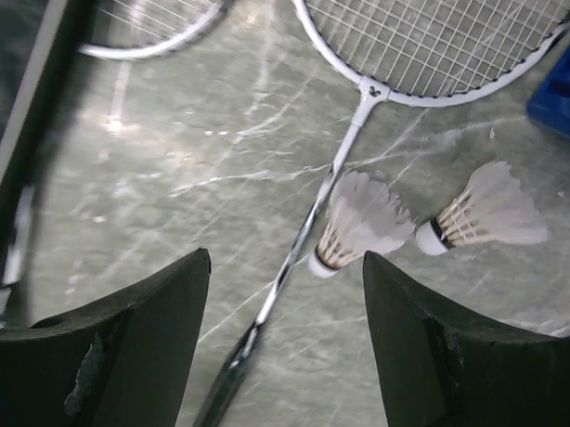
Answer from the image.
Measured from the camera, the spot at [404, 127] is 0.262 m away.
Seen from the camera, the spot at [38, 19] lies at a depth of 0.225 m.
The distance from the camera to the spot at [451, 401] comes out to 0.062 m.
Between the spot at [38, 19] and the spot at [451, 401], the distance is 0.285 m.
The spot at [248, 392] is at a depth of 0.373 m.
